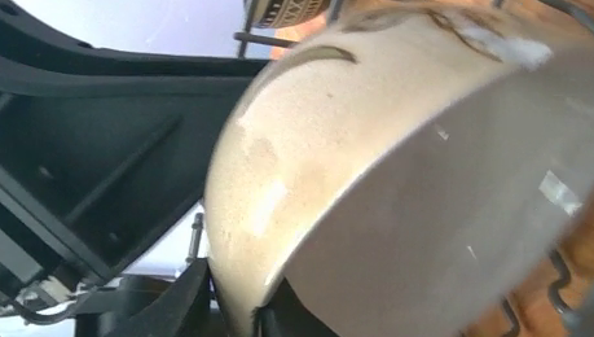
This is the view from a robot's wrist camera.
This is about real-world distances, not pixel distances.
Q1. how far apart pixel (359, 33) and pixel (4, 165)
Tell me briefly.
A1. Roughly 10.9 cm in a straight line.

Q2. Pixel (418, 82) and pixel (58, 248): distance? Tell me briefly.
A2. Around 12.2 cm.

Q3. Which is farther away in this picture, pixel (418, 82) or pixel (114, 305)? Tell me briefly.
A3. Pixel (114, 305) is further.

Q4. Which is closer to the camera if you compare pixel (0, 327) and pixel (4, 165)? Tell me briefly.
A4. It's pixel (4, 165).

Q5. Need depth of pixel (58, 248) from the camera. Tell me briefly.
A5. 16.8 cm or so.

